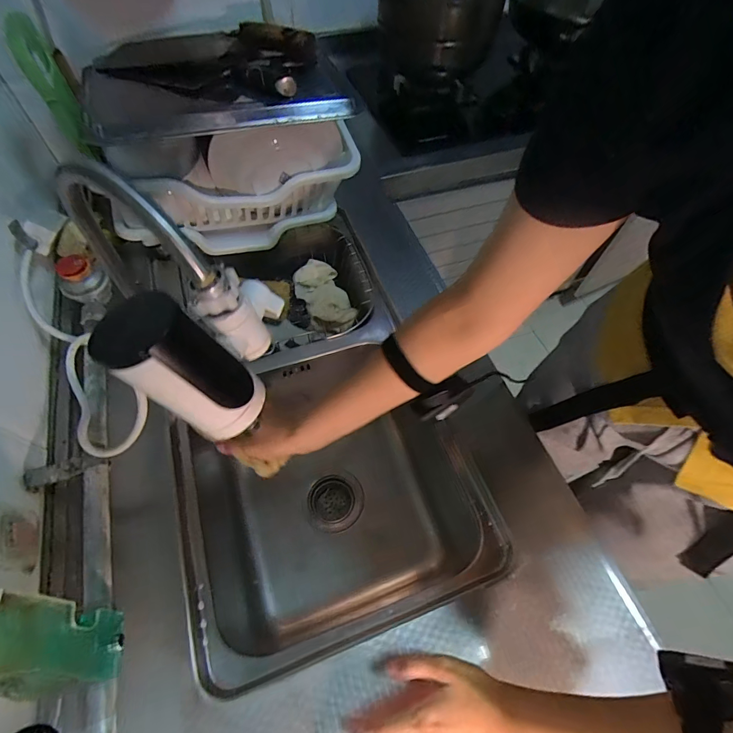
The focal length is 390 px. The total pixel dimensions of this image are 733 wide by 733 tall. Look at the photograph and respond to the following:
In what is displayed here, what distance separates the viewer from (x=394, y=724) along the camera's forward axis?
360 millimetres

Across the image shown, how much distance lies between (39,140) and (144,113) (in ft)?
1.319

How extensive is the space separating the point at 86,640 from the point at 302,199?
0.690 meters

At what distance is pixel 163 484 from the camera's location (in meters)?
0.622

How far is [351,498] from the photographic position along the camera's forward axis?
709 mm

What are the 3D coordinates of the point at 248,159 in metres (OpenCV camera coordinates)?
(-0.190, -0.334, 0.630)

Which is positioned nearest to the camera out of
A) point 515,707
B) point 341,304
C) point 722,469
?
point 515,707

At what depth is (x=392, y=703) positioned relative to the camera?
0.407m

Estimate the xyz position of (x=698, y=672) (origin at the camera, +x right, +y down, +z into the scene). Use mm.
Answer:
(256, 236, 300)

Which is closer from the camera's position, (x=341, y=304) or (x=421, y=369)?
(x=421, y=369)

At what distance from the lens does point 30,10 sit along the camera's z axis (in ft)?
2.066

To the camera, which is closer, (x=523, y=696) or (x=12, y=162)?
(x=523, y=696)

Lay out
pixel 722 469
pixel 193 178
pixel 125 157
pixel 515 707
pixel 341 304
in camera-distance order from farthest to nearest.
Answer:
1. pixel 341 304
2. pixel 193 178
3. pixel 125 157
4. pixel 722 469
5. pixel 515 707

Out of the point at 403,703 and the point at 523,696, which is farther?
the point at 403,703

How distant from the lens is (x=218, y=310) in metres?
0.327

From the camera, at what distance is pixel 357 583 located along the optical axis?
638 mm

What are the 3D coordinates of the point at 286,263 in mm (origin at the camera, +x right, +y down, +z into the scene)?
(-165, -213, 807)

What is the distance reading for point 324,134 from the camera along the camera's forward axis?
2.137ft

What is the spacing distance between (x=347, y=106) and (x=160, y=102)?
272 mm

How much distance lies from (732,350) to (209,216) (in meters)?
0.741

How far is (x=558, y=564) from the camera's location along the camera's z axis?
0.505 meters

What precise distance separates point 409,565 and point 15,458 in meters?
0.562

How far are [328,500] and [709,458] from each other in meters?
0.542
